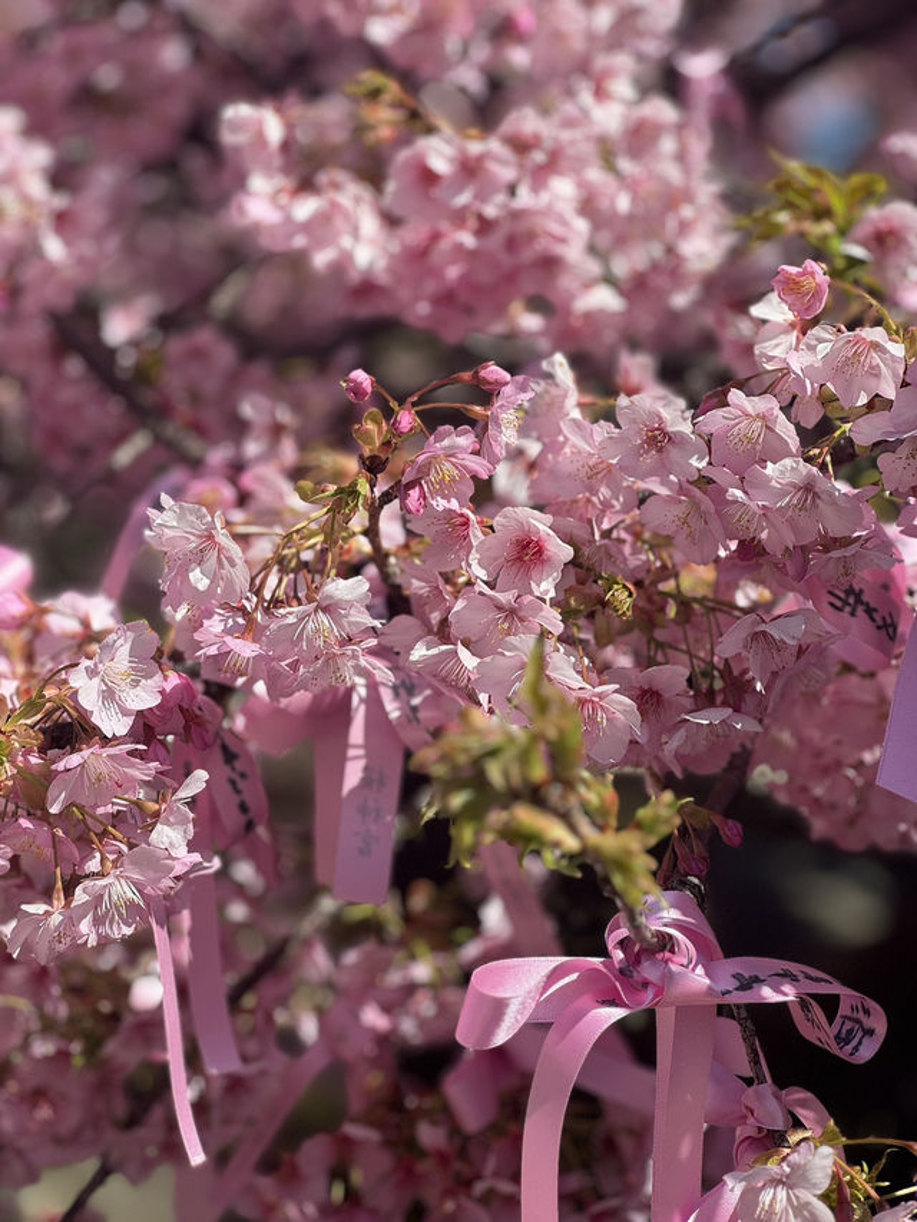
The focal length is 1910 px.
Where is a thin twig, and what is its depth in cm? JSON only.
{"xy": [128, 390], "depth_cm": 92.6}
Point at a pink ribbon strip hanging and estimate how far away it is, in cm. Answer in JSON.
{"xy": [175, 1037], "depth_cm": 60.1}
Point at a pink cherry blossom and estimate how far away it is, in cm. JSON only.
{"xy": [803, 500], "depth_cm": 56.0}
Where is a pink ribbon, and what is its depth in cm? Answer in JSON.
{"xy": [204, 937], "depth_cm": 65.6}
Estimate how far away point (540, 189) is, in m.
0.777
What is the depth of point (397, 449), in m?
0.583
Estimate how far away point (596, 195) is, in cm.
81.6
